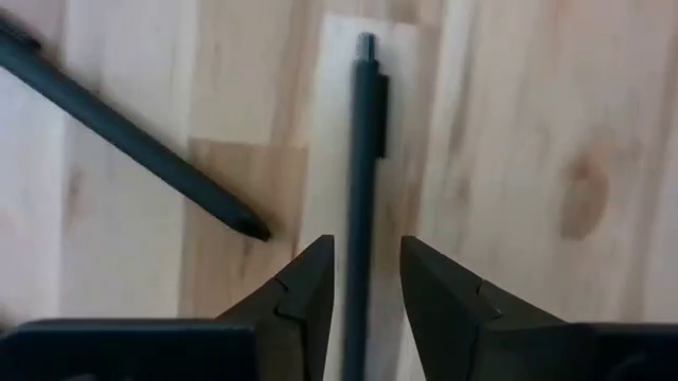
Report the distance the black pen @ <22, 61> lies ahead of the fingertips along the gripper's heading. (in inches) 1.1
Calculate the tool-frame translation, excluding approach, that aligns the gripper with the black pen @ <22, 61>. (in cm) 11.9 to the left, 5.8 up
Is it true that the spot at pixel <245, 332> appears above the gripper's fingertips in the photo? no
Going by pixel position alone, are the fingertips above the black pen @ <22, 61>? no
